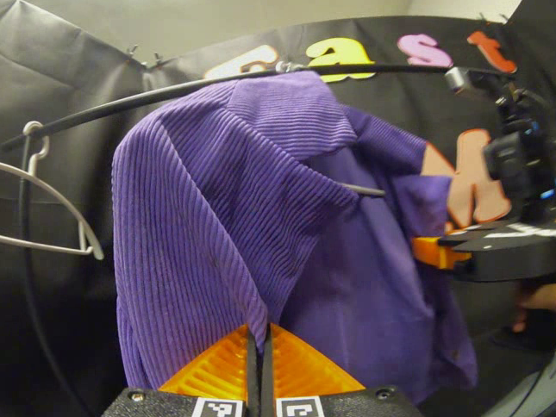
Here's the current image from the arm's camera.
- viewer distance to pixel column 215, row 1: 1.479 meters
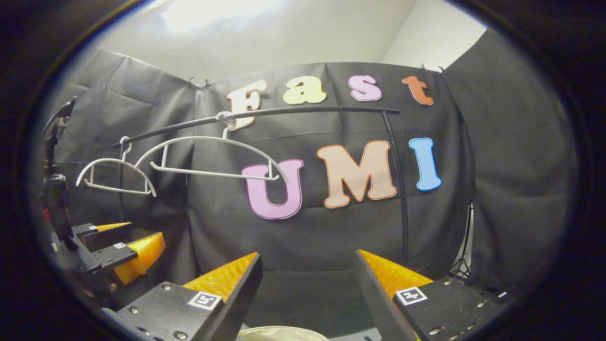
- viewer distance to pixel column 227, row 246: 0.725 meters
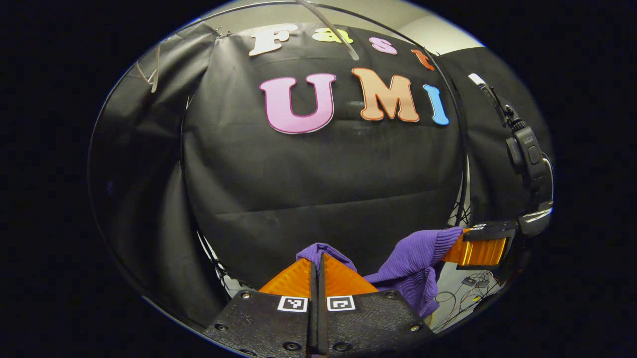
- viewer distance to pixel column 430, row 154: 0.588 meters
